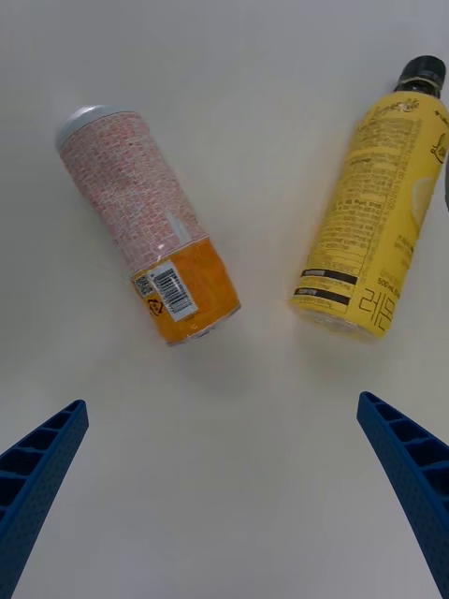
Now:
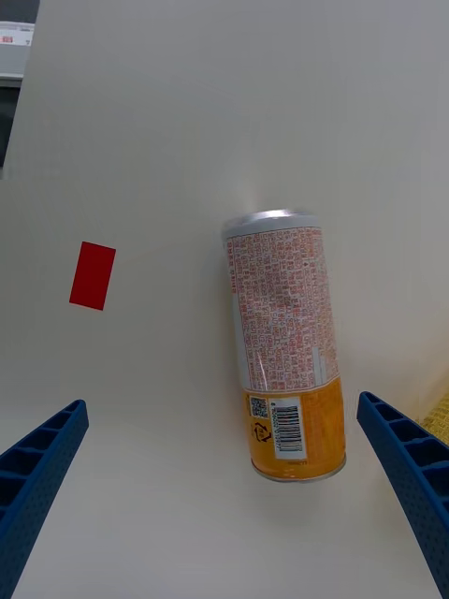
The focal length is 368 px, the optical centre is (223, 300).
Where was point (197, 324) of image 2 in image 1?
[77, 248]
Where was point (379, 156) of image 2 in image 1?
[185, 50]
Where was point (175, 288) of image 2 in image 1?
[42, 224]
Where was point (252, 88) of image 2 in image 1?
[41, 19]
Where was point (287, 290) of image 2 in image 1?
[123, 171]
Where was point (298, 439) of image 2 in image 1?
[185, 295]
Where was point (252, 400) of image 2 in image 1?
[136, 282]
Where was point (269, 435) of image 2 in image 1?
[161, 304]
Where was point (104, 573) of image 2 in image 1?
[80, 500]
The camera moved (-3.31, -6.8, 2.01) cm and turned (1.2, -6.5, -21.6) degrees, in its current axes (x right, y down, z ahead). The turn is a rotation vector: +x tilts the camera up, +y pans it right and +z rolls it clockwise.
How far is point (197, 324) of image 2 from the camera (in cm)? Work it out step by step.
In image 1: (77, 248)
Lens distortion: small
Without the rotation = (77, 248) rotated by (-1.2, 6.5, 21.6) degrees = (149, 217)
Shift in y = 217 - 324 = -107 px
Pixels from centre = 217 - 300 = -83 px
Depth = (focal length * move down - pixels from centre * move ahead) / shift = (368 * (-6.8) - (-83) * 2.01) / (-107) = (-2502.4 - (-166.83)) / (-107) = -2335.57 / (-107) = 21.8 cm
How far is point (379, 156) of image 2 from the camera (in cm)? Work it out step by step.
In image 1: (185, 50)
Lens distortion: small
Without the rotation = (185, 50) rotated by (-1.2, 6.5, 21.6) degrees = (319, 70)
Shift in y = 70 - 156 = -86 px
Pixels from centre = 70 - 300 = -230 px
Depth = (focal length * move down - pixels from centre * move ahead) / shift = (368 * (-6.8) - (-230) * 2.01) / (-86) = (-2502.4 - (-462.3)) / (-86) = -2040.1 / (-86) = 23.7 cm
